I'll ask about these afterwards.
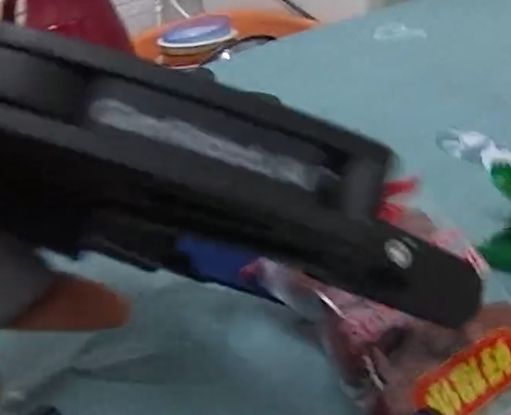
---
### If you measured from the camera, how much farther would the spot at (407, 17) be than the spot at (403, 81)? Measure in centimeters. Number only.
13.7

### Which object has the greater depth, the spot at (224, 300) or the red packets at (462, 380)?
spot at (224, 300)

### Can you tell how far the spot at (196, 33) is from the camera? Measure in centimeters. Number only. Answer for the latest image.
82.0

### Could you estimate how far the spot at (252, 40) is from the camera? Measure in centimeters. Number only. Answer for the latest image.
78.3

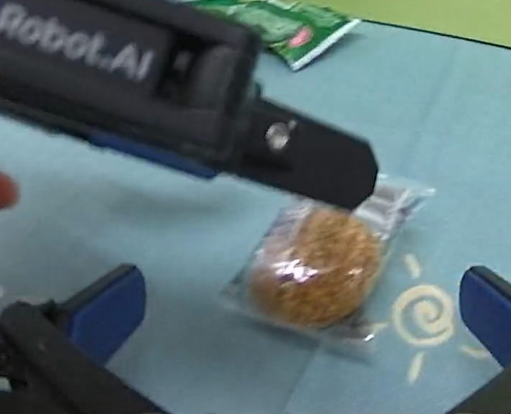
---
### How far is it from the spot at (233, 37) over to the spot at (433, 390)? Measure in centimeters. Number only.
12.6

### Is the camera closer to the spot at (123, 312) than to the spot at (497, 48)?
Yes.

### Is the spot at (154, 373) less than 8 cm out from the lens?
No.

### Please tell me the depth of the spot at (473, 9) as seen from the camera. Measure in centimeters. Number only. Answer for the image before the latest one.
55.3

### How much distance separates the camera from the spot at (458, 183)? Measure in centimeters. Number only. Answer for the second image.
21.7

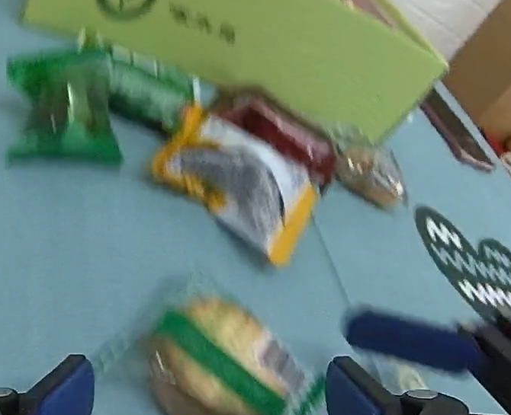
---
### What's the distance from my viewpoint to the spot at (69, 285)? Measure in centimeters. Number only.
20.2

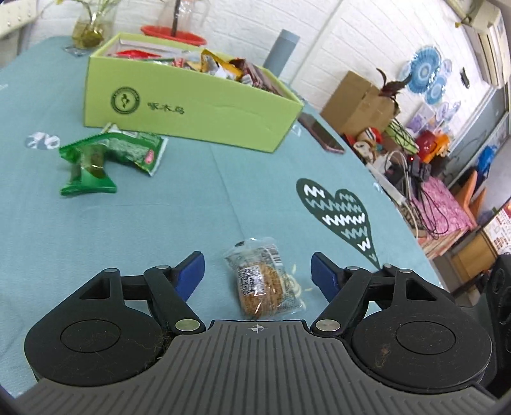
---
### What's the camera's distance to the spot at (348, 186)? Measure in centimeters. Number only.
41.9

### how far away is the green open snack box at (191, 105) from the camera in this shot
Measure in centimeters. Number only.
25.8

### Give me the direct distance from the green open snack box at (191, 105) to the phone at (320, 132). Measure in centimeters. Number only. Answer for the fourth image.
34.9

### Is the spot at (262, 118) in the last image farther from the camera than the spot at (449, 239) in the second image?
Yes.

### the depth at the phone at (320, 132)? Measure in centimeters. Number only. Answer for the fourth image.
52.5

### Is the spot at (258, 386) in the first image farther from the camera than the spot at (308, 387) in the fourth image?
Yes.

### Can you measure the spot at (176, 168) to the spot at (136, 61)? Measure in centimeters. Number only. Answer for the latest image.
12.9

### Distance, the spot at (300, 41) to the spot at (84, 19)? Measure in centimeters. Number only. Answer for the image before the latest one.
13.3

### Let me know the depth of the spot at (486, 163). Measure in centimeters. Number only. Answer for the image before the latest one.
58.8

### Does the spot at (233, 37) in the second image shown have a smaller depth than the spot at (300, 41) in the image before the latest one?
Yes.

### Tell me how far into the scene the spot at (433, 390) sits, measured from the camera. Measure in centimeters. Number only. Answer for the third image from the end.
15.3

